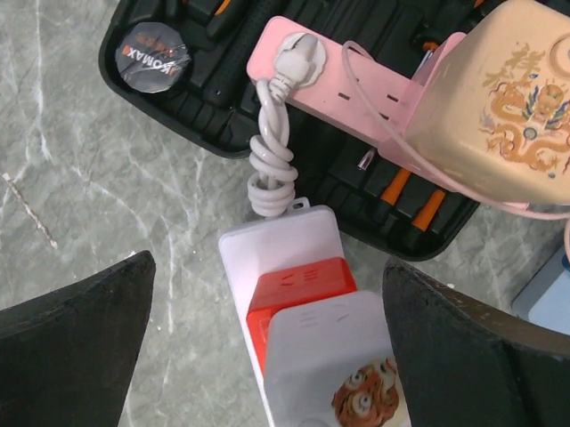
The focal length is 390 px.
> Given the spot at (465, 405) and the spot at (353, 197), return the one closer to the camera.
The spot at (465, 405)
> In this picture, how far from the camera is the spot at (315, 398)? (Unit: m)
0.136 metres
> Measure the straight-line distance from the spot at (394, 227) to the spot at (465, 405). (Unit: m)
0.216 metres
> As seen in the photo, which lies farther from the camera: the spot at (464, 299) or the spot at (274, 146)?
The spot at (274, 146)
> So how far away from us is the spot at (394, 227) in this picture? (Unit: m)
0.290 metres
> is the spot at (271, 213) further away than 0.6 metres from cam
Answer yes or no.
No
